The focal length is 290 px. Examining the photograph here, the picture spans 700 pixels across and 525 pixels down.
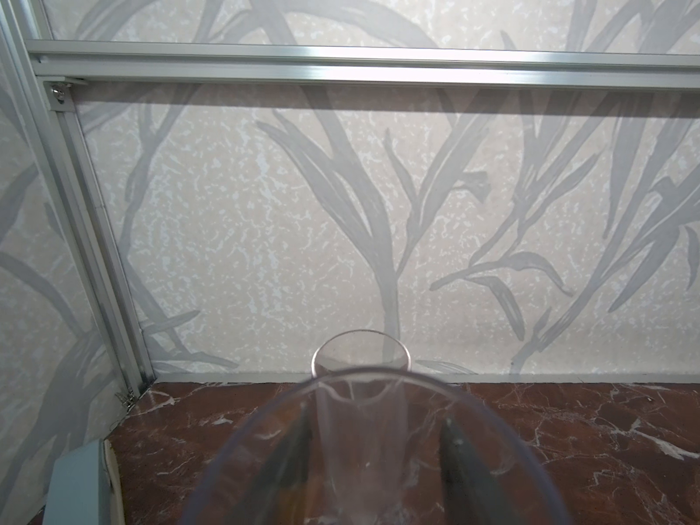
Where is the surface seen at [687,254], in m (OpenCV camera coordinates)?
(0.488, -0.011, 0.381)

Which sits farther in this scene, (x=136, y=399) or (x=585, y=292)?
(x=136, y=399)

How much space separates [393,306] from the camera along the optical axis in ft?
1.448

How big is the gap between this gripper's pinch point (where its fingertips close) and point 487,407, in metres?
0.356

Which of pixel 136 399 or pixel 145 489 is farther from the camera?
pixel 136 399

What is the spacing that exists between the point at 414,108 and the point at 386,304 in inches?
9.92

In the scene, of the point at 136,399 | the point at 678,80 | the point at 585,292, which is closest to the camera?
the point at 678,80

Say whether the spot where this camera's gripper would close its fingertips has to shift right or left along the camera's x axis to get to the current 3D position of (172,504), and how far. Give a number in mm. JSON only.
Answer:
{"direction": "left", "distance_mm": 180}

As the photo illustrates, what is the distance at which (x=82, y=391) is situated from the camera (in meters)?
0.421

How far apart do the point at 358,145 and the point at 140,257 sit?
335 mm

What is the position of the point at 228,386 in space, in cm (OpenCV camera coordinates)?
(-17.3, 16.8, 44.6)

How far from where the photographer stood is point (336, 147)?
0.372 meters

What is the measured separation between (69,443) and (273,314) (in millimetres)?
281

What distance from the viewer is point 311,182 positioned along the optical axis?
388 millimetres

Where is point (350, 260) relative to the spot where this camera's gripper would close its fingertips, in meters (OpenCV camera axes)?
(-0.005, -0.053, 0.328)

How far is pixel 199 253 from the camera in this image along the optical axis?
43.2cm

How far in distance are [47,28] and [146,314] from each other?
33.3 cm

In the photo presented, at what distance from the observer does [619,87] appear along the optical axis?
0.294 metres

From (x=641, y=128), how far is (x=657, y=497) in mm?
388

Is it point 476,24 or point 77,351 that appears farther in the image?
point 77,351

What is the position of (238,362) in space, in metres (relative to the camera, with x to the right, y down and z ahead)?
(-0.176, 0.150, 0.491)

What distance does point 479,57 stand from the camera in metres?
0.296

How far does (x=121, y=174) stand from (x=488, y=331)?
54.7 cm

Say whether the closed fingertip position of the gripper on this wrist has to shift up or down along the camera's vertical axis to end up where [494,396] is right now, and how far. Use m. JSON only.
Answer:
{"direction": "down", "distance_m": 0.127}

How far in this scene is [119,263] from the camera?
437 mm

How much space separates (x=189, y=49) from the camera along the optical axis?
32.5cm

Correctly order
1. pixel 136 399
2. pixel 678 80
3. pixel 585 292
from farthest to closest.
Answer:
1. pixel 136 399
2. pixel 585 292
3. pixel 678 80
